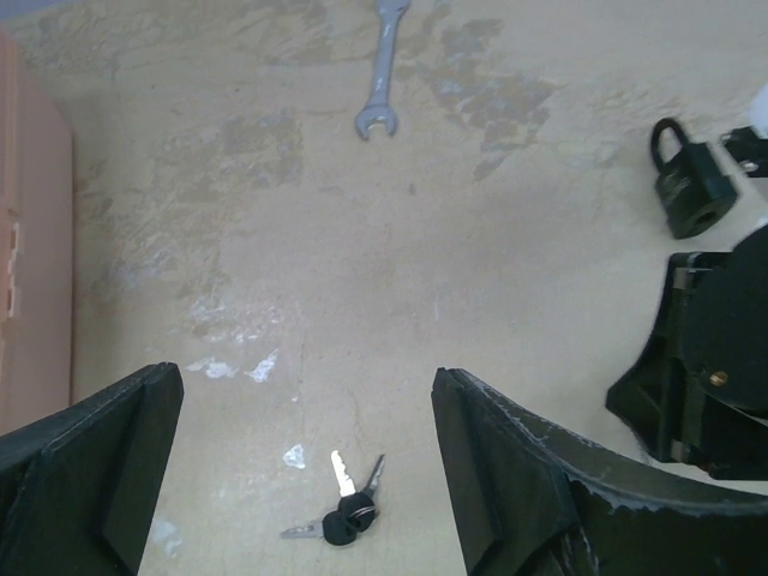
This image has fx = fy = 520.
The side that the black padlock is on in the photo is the right.
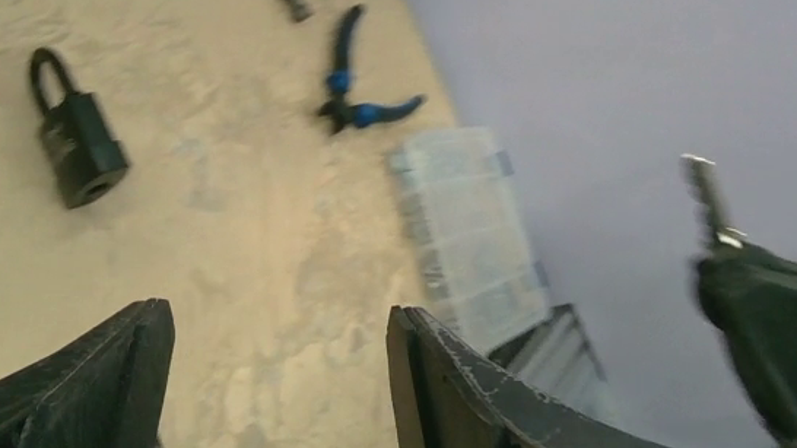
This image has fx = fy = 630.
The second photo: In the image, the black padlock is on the left.
